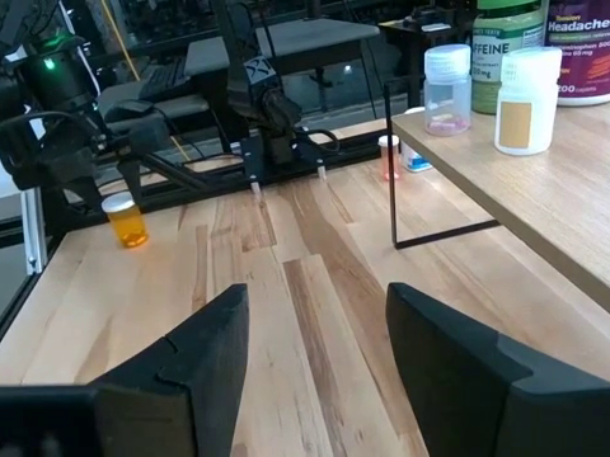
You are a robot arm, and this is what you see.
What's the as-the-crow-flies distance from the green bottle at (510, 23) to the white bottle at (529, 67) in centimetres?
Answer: Roughly 7.0 cm.
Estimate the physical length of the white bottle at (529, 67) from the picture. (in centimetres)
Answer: Roughly 6.5 cm.
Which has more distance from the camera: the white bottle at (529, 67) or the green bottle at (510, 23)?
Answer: The green bottle.
